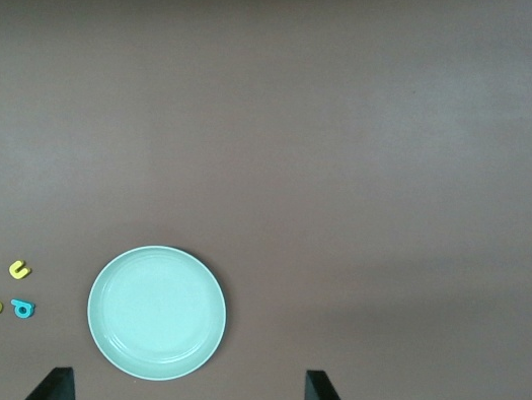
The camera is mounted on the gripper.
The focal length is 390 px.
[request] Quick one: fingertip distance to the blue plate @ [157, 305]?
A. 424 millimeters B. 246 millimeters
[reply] A. 424 millimeters
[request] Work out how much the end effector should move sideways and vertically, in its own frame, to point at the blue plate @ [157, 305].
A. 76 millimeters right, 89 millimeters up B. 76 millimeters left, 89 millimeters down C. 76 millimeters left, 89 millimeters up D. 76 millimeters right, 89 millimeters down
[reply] B. 76 millimeters left, 89 millimeters down
